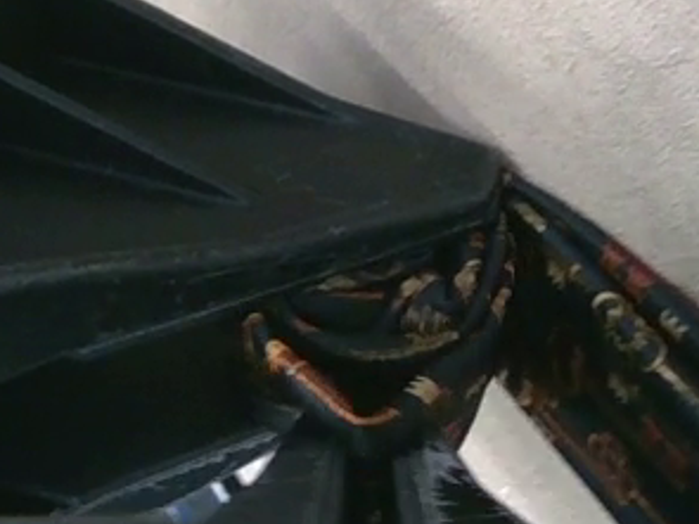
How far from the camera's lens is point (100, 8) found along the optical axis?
0.511ft

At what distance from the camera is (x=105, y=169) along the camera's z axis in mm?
147

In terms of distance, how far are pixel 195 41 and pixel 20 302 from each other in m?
0.053

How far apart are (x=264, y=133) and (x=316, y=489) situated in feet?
0.219

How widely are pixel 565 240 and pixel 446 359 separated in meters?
0.024

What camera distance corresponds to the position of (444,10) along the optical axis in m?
0.153

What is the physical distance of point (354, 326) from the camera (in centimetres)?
14.4

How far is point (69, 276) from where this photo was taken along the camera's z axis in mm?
125

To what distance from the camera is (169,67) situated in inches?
6.24

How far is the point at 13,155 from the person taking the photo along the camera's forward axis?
5.87 inches

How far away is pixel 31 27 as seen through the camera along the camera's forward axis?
15.8 cm

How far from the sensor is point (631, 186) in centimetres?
13.3

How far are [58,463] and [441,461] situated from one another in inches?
2.87

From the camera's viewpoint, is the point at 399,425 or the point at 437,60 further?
the point at 437,60

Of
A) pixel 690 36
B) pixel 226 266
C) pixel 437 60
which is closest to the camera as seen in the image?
pixel 690 36

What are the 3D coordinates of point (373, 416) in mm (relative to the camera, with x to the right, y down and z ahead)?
(3, 19, 131)

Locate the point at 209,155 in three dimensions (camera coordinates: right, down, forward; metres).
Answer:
(-0.020, -0.016, 0.151)

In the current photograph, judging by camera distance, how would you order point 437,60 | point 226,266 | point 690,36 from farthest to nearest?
point 437,60 → point 226,266 → point 690,36

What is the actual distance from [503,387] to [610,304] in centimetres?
3.7

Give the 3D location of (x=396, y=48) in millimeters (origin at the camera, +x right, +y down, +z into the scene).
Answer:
(8, -36, 170)

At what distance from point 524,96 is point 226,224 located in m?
0.046

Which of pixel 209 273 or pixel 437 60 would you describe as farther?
pixel 437 60

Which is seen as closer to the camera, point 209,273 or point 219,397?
point 209,273
